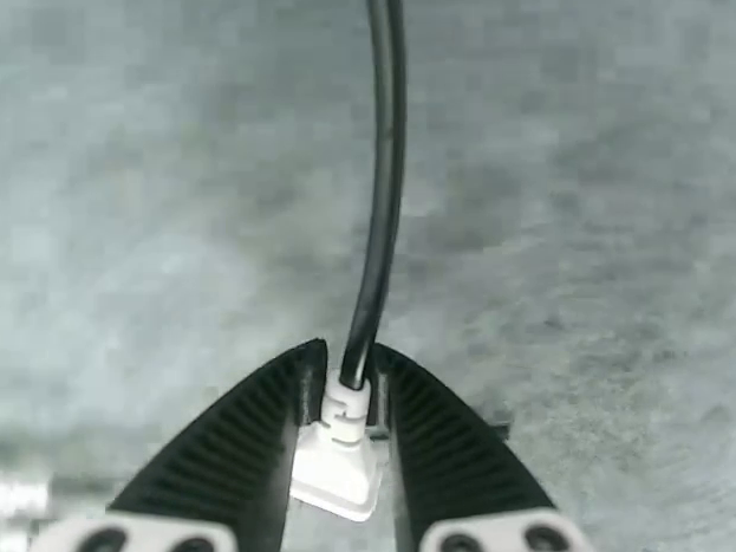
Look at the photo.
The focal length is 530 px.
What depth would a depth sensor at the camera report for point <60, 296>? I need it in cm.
12.6 cm
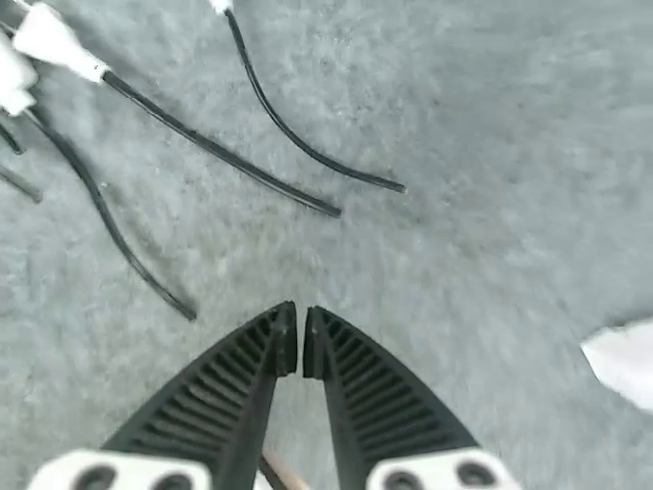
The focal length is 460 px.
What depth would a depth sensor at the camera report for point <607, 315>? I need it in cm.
27.2 cm
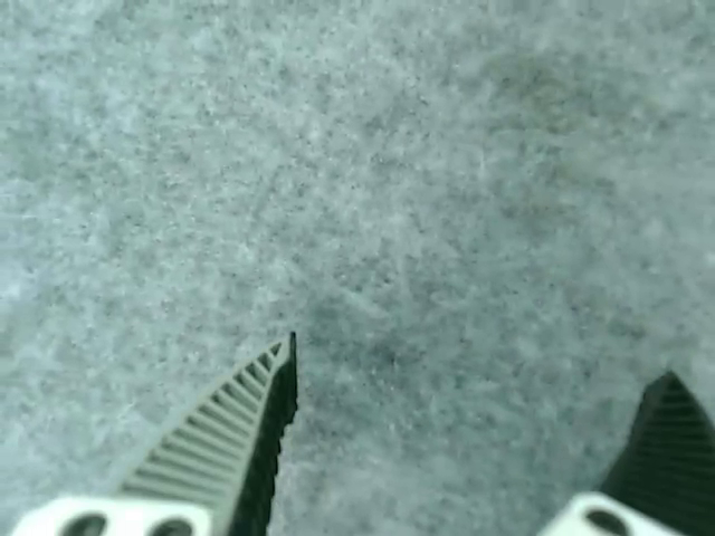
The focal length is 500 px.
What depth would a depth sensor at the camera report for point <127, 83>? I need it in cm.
13.2 cm
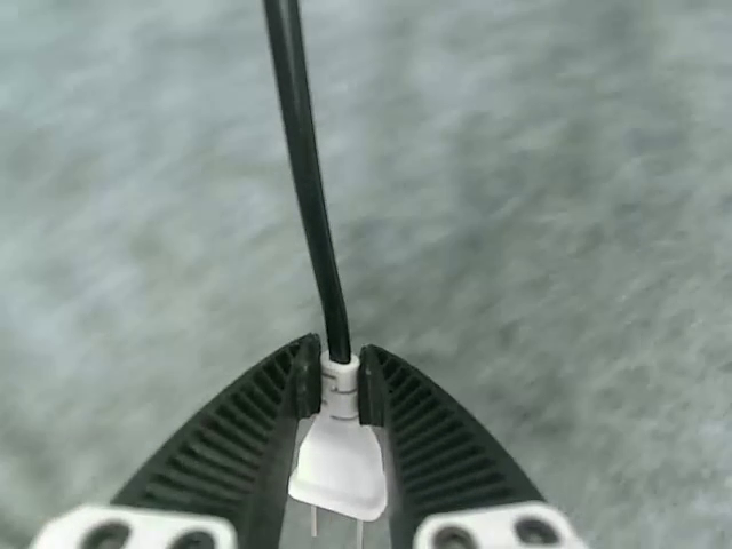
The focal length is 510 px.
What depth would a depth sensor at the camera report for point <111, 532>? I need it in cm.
7.1 cm
